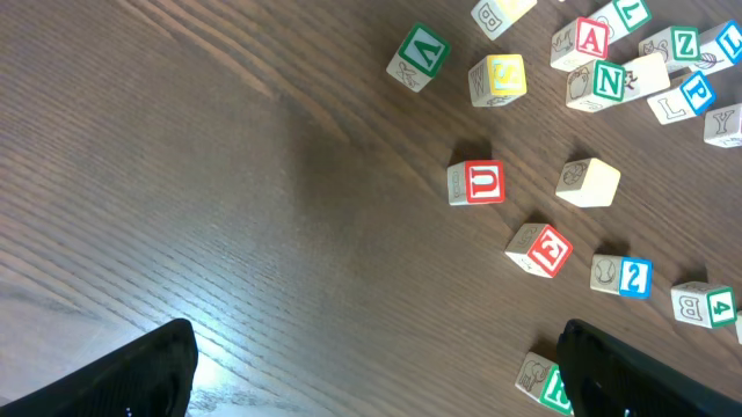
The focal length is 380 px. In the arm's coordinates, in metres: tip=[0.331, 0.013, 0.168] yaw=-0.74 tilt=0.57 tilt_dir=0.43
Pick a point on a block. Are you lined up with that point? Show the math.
Block: pixel (423, 51)
Spot straight below the gripper: (309, 271)
Offset right in the picture ~ 0.071 m
Offset up in the picture ~ 0.155 m
Picture right, in the arm's axes = (cos(yaw), sin(yaw)) = (cos(-0.74), sin(-0.74)) = (0.738, -0.674)
Picture up, in the arm's axes = (-sin(yaw), cos(yaw)) = (0.674, 0.738)
Move = offset right * picture right + offset up * picture up = 0.071 * (0.738, -0.674) + 0.155 * (0.674, 0.738) = (0.157, 0.067) m
Goal = tip + move = (0.331, 0.013) + (0.157, 0.067) = (0.488, 0.080) m
Distance to move = sqrt(0.157**2 + 0.067**2) = 0.171 m
Lined up (within 0.02 m)? 0.171 >= 0.02, so no
